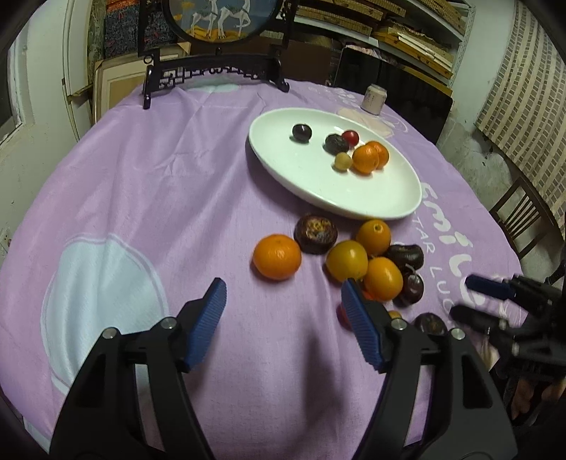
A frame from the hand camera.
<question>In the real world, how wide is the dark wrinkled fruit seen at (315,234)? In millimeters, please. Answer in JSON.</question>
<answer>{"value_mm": 39}</answer>
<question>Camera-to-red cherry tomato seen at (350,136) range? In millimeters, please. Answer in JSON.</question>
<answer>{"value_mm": 320}</answer>
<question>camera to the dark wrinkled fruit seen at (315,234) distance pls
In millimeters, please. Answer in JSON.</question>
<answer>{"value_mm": 190}</answer>
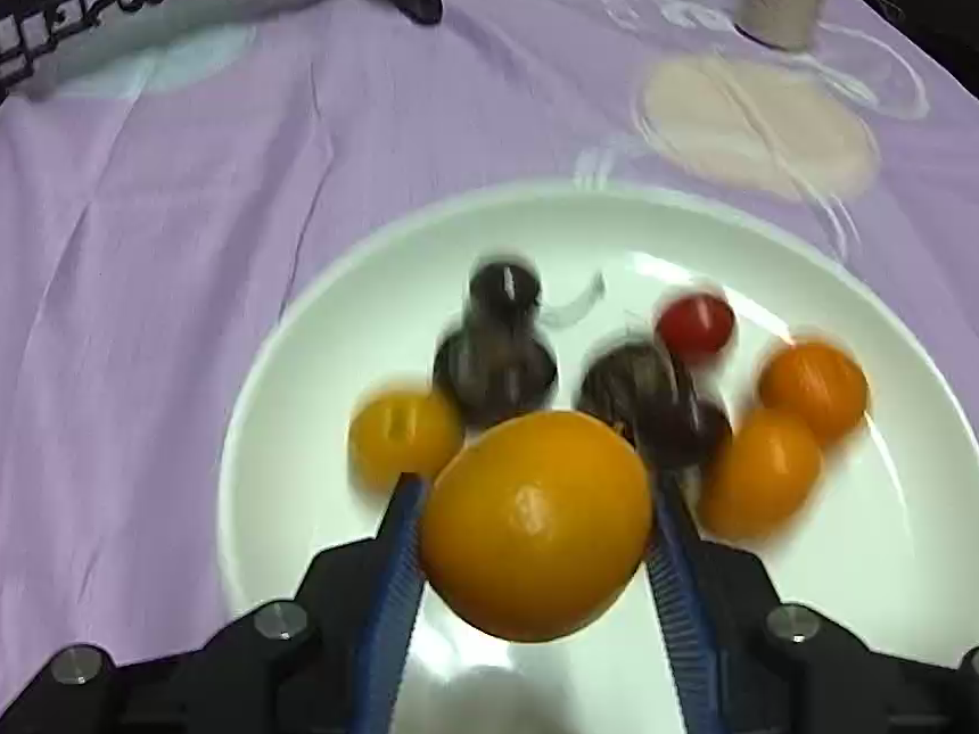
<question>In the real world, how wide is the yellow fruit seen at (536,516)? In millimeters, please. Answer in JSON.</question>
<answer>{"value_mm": 33}</answer>
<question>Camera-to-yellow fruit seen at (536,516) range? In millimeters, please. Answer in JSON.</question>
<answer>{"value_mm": 97}</answer>
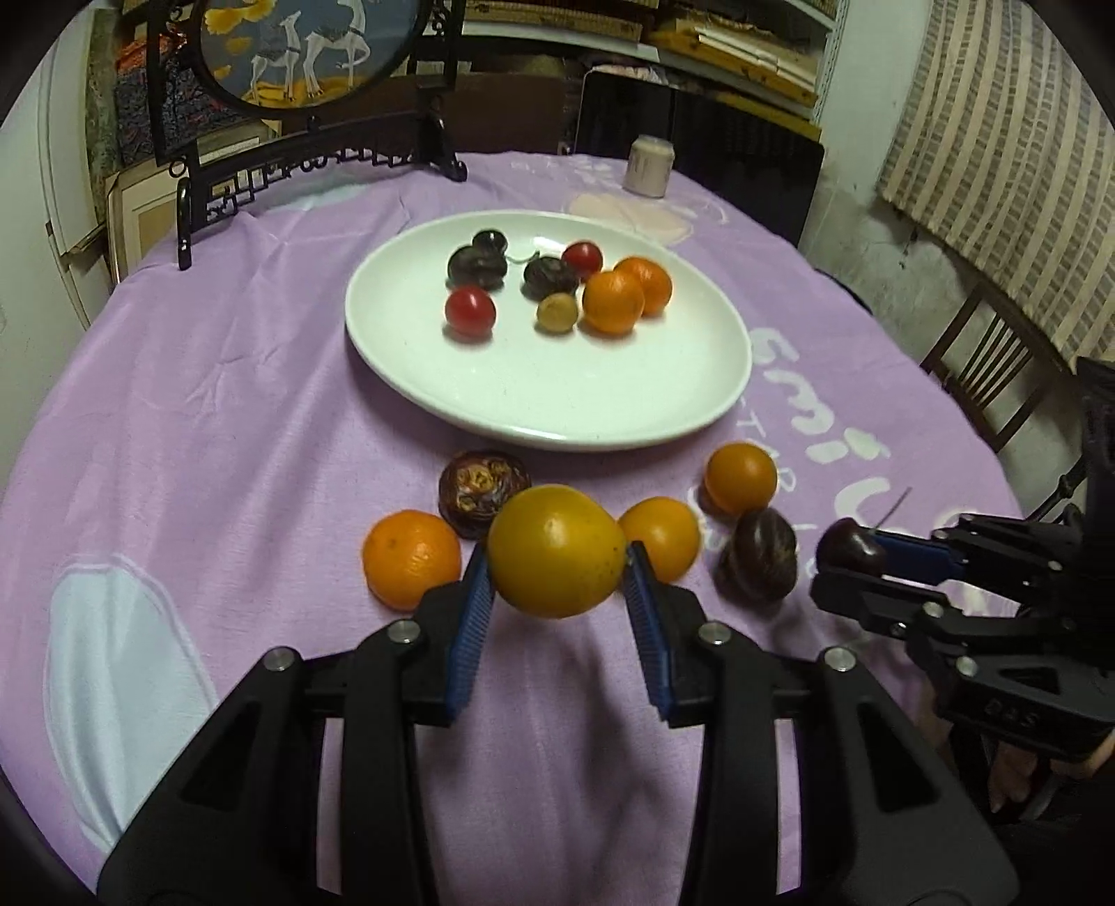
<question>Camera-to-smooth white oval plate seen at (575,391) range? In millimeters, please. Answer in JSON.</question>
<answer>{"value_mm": 235}</answer>
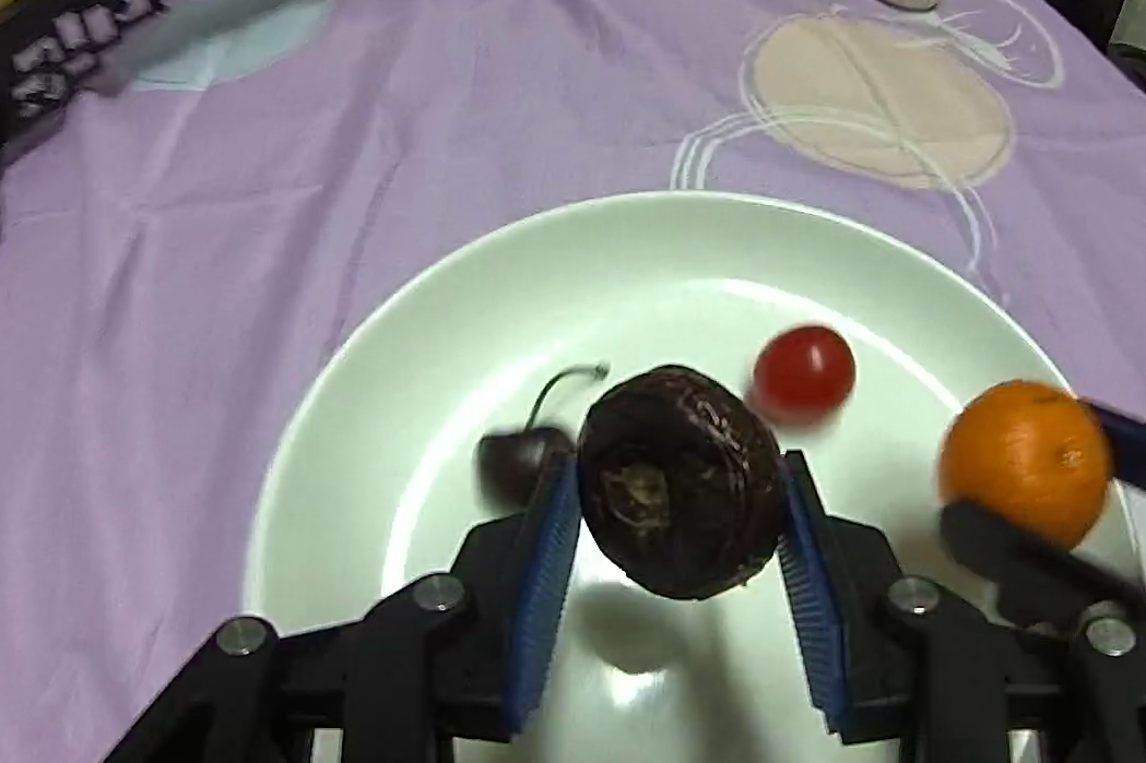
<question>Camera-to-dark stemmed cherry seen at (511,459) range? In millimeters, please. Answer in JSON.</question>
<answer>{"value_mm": 172}</answer>
